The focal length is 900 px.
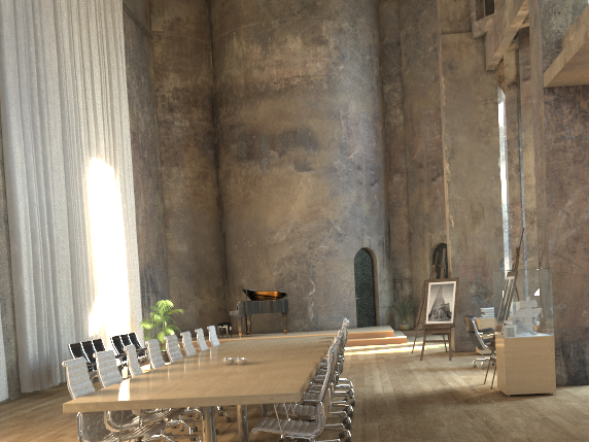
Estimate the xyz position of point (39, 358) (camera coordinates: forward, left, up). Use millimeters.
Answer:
(14827, 4239, -2261)

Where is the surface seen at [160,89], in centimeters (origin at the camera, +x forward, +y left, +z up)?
(2652, 382, 368)

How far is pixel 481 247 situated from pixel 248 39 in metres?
10.7

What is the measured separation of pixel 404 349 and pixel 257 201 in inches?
294

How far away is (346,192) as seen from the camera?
25.9 metres

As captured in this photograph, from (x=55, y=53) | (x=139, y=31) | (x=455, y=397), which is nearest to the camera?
(x=455, y=397)

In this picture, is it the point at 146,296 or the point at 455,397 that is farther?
the point at 146,296

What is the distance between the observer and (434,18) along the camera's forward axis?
86.5 ft

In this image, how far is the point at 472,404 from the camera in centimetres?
1043

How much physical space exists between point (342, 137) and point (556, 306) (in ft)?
48.5

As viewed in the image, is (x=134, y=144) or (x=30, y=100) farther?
(x=134, y=144)

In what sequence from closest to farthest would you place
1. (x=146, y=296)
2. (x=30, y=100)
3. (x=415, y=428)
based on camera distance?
(x=415, y=428) < (x=30, y=100) < (x=146, y=296)

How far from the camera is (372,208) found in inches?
1041

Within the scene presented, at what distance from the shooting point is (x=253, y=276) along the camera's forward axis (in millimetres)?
26081

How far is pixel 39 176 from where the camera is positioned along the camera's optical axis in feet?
51.2

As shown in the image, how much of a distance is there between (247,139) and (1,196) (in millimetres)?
12587

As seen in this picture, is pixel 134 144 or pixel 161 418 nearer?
pixel 161 418

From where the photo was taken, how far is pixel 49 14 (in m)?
17.1

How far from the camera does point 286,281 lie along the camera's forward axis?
83.9 feet

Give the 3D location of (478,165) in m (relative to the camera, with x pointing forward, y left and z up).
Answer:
(18.96, -3.76, 1.10)

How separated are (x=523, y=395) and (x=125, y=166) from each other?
13014 millimetres

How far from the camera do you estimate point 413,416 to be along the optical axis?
9.68 metres

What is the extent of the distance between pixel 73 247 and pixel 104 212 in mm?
2318
